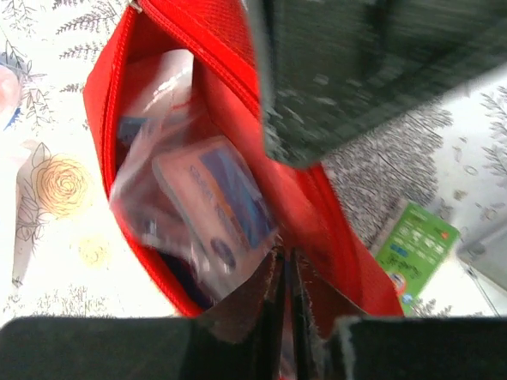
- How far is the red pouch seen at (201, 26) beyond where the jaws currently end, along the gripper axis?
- 2.0 cm
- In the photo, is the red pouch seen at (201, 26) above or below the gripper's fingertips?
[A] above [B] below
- A
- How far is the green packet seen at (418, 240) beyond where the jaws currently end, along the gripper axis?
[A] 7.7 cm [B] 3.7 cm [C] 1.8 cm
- B
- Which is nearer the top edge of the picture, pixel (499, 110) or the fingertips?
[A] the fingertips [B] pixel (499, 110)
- B
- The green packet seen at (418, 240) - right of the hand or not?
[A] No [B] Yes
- B
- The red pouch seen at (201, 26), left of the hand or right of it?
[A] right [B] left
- B
